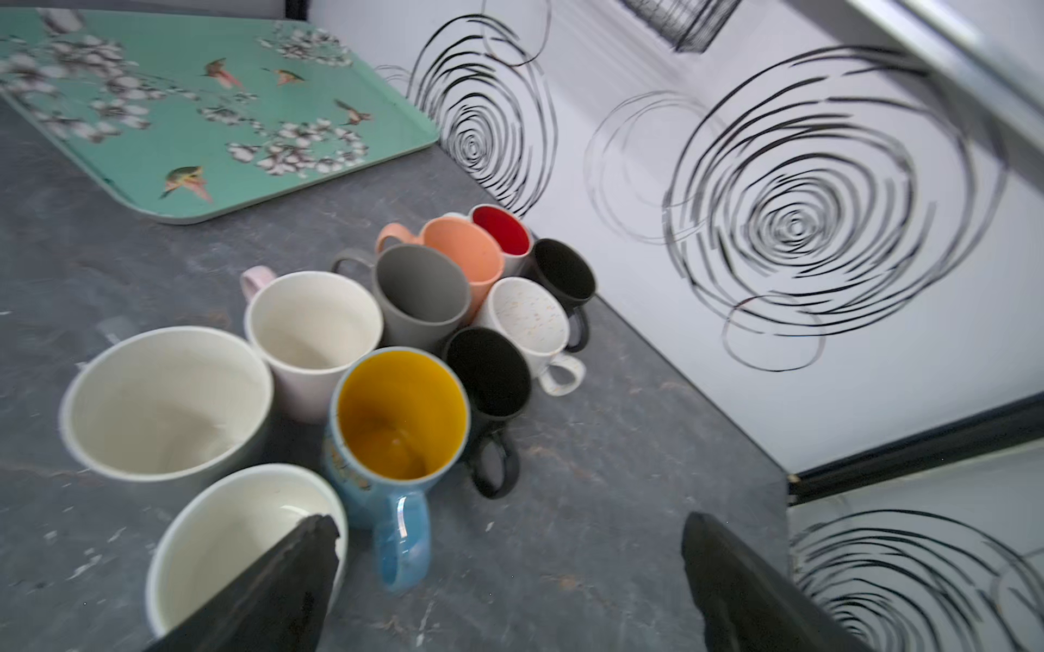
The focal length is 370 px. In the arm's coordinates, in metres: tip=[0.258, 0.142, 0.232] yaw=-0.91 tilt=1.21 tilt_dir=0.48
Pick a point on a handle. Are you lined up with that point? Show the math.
Handle: at (404, 528)
Where the gripper would land if it went straight down: (363, 607)
Offset right in the image ≈ 0.000 m
Offset up in the image ≈ 0.026 m
Image right, in the arm's axes = (cos(yaw), sin(yaw)) = (cos(-0.91), sin(-0.91)) = (0.614, -0.790)
Image up, in the arm's axes = (-sin(yaw), cos(yaw)) = (0.790, 0.614)
Move = offset right × image right + offset up × image up = 0.000 × (0.614, -0.790) + 0.026 × (0.790, 0.614) = (0.021, 0.016) m
Goal = tip + move = (0.258, 0.142) + (0.021, 0.016) = (0.279, 0.158) m
Length of the move = √(0.021² + 0.016²) = 0.026 m
Lined up (within 0.02 m)? 0.026 ≥ 0.02, so no
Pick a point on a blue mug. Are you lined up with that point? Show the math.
Blue mug: at (400, 411)
Where the gripper would land if it went straight down: (363, 607)
Offset right in the image ≈ -0.006 m, ignoring height (the point only appears right of the landing spot because of the viewpoint)
Offset up in the image ≈ 0.119 m
Image right, in the arm's axes = (cos(yaw), sin(yaw)) = (cos(-0.91), sin(-0.91)) = (0.614, -0.790)
Image up, in the arm's axes = (-sin(yaw), cos(yaw)) = (0.790, 0.614)
Move = offset right × image right + offset up × image up = -0.006 × (0.614, -0.790) + 0.119 × (0.790, 0.614) = (0.090, 0.078) m
Goal = tip + move = (0.258, 0.142) + (0.090, 0.078) = (0.348, 0.220) m
Length of the move = √(0.090² + 0.078²) = 0.119 m
Lined up (within 0.02 m)? 0.119 ≥ 0.02, so no
